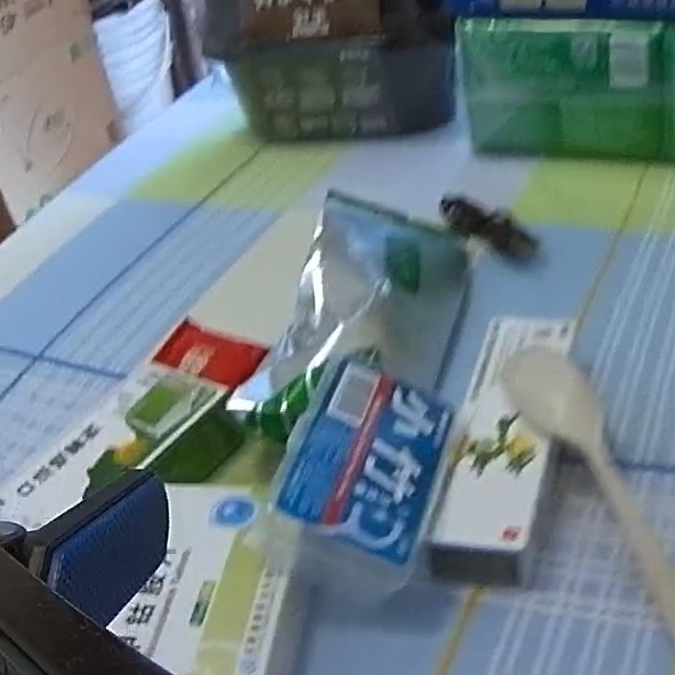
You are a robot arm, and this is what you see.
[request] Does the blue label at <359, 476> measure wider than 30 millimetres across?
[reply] yep
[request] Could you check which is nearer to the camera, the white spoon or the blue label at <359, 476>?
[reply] The blue label is closer to the camera.
